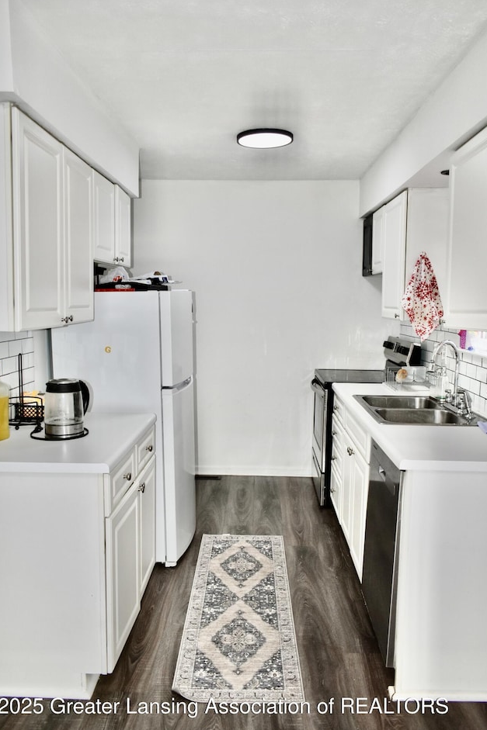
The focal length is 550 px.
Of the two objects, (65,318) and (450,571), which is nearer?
(450,571)

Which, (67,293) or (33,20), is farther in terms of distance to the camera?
(67,293)

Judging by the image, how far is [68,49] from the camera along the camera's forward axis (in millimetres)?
2114

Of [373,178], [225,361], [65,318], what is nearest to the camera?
[65,318]

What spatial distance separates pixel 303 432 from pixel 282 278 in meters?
1.27

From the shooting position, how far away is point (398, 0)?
5.73 feet

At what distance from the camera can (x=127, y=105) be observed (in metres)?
2.70

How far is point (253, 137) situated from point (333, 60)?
943mm

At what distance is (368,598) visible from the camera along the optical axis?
2.42 metres

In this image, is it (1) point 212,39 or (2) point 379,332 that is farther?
(2) point 379,332

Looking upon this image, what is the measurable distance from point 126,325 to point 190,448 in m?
0.87

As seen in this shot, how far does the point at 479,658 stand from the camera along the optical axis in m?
1.99

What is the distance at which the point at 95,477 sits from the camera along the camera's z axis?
195 cm

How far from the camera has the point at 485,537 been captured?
76.9 inches

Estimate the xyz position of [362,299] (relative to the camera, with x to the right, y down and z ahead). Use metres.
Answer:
(0.95, -0.52, 4.38)

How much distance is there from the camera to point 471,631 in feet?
6.52

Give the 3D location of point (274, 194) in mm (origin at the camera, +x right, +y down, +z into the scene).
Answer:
(244, -1343, 4307)

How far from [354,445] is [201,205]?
242 centimetres

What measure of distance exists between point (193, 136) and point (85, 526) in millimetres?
2302

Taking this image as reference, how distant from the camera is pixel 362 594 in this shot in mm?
2646

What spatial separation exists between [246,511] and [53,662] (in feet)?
6.29

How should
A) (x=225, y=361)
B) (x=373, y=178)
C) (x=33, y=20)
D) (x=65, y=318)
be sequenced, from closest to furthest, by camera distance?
1. (x=33, y=20)
2. (x=65, y=318)
3. (x=373, y=178)
4. (x=225, y=361)

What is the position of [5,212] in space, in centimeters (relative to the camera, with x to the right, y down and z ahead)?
(-81, -52, 187)
